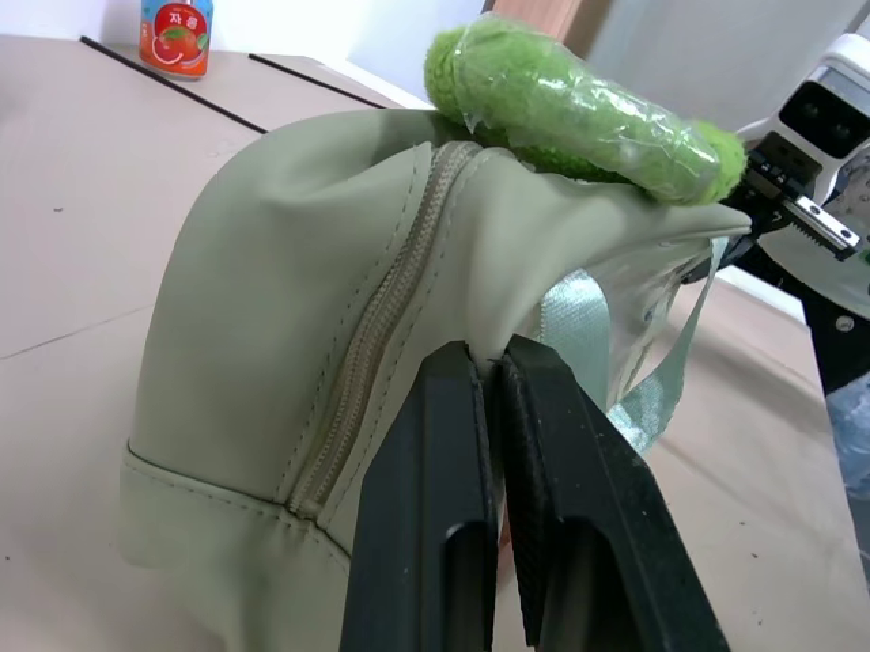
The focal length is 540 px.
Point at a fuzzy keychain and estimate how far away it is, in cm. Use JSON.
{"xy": [503, 80], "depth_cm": 11.1}
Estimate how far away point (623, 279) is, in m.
0.153
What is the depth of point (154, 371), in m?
0.122
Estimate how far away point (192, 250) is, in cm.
11.7
